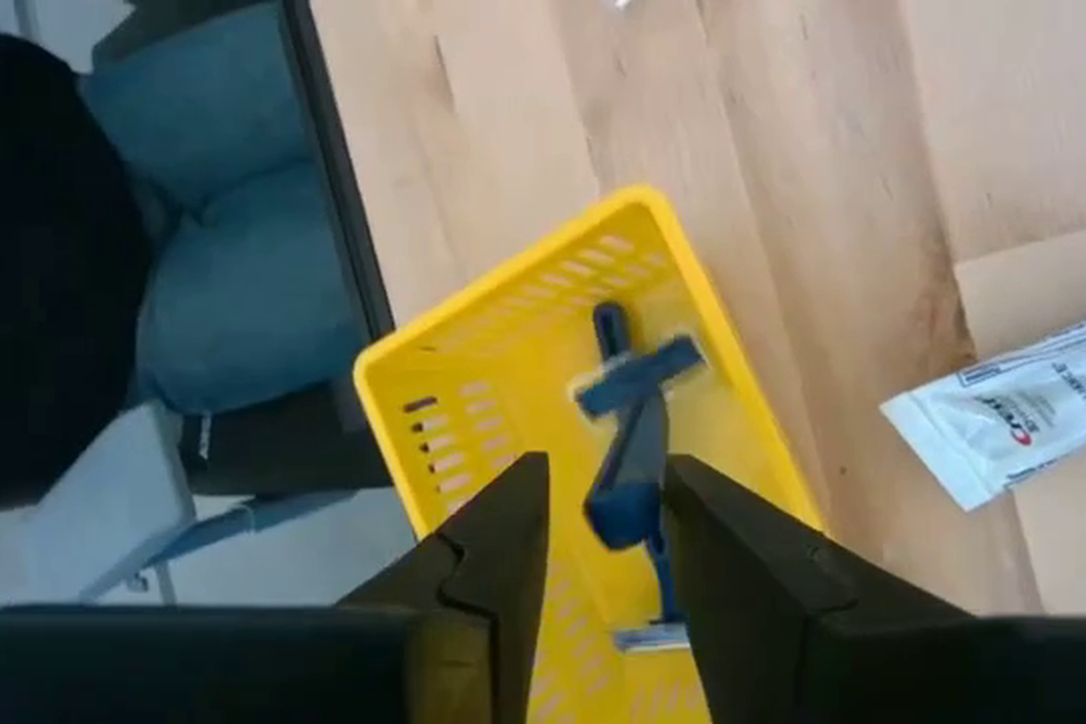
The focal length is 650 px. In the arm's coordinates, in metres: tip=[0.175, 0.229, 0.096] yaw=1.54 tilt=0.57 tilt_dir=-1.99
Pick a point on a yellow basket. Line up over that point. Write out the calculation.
Yellow basket: pixel (445, 413)
Spot straight below the gripper: (764, 382)
Error right in the image: about -0.093 m
Error up in the image: about -0.014 m
Image right, in the arm's axes = (cos(yaw), sin(yaw)) = (cos(1.54), sin(1.54)) = (0.031, 1.000)
Image up, in the arm's axes = (-sin(yaw), cos(yaw)) = (-1.000, 0.031)
Move = error right * image right + error up * image up = -0.093 * (0.031, 1.000) + (-0.014) * (-1.000, 0.031) = (0.011, -0.093) m
Target = tip + move = (0.175, 0.229) + (0.011, -0.093) = (0.186, 0.136) m
Distance to move = sqrt(0.011^2 + (-0.093)^2) = 0.094 m
Lined up before moving (within 0.02 m)? 0.094 >= 0.02, so no
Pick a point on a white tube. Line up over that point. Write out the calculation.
White tube: pixel (1054, 397)
Spot straight below the gripper: (764, 382)
Error right in the image: about 0.069 m
Error up in the image: about 0.005 m (measured in the arm's xy plane; from this camera angle, the point appears below the landing spot)
Image right, in the arm's axes = (cos(yaw), sin(yaw)) = (cos(1.54), sin(1.54)) = (0.031, 1.000)
Image up, in the arm's axes = (-sin(yaw), cos(yaw)) = (-1.000, 0.031)
Move = error right * image right + error up * image up = 0.069 * (0.031, 1.000) + 0.005 * (-1.000, 0.031) = (-0.003, 0.069) m
Target = tip + move = (0.175, 0.229) + (-0.003, 0.069) = (0.172, 0.298) m
Distance to move = sqrt((-0.003)^2 + 0.069^2) = 0.069 m
Lined up before moving (within 0.02 m)? 0.069 >= 0.02, so no
